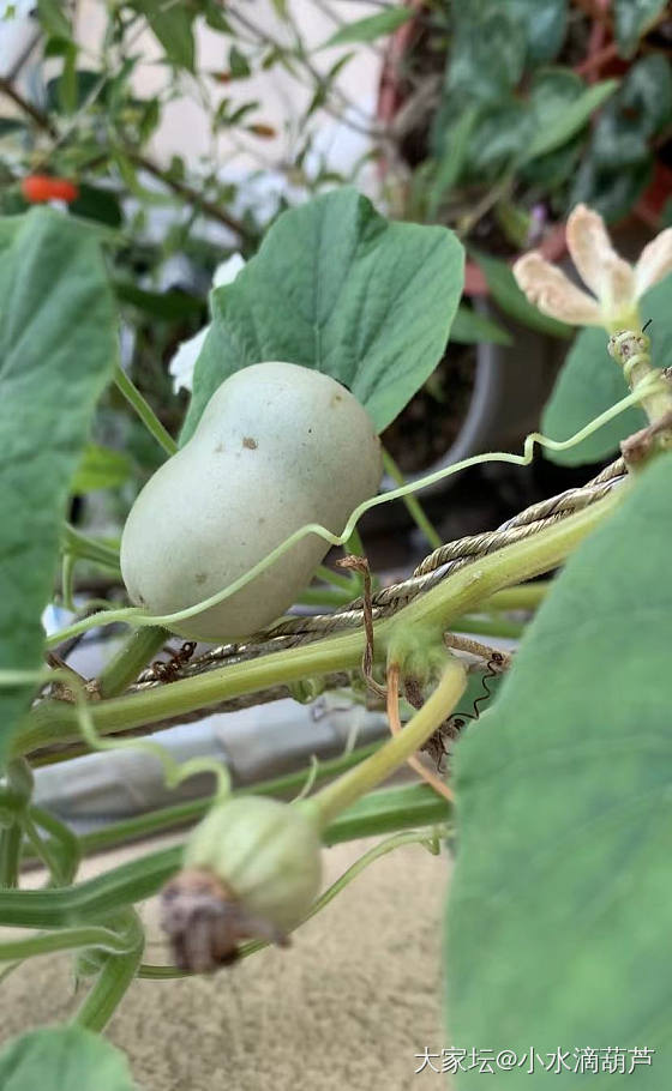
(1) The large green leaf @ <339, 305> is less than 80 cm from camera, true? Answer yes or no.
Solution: Yes
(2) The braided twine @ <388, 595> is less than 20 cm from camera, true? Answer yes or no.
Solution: No
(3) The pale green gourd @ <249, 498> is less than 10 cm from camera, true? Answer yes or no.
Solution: No
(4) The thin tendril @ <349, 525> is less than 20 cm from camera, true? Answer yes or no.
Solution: No
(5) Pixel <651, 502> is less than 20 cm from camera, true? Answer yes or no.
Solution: No
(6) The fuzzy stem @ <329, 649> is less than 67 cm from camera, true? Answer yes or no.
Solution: Yes
